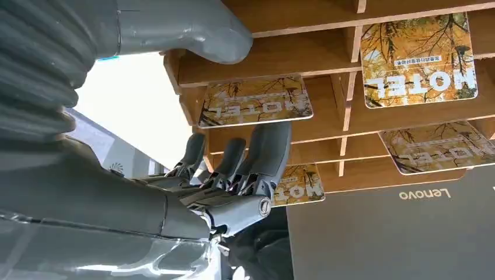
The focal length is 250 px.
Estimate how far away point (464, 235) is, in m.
0.295
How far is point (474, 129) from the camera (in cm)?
15.8
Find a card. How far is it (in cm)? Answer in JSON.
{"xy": [417, 49], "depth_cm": 12.9}
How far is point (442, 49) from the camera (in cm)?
13.0
